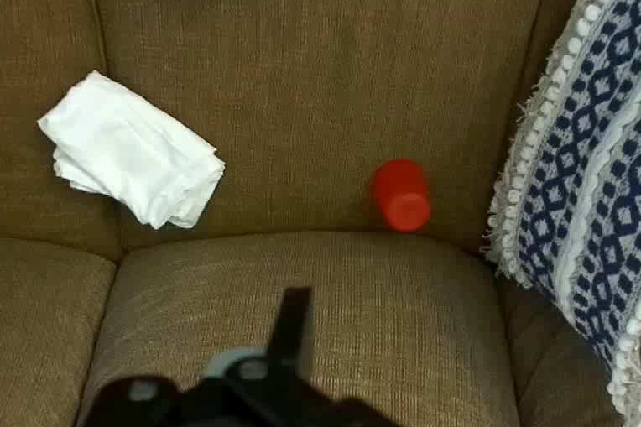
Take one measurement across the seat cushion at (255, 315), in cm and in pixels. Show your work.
Actual size ≈ 53.2 cm
Edges: (112, 293), (507, 355)
Apparent size = √((507 - 112)² + (355 - 293)²) = 400 px
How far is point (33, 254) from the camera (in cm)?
82.6
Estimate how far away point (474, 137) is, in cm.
82.0
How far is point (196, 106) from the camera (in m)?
0.77
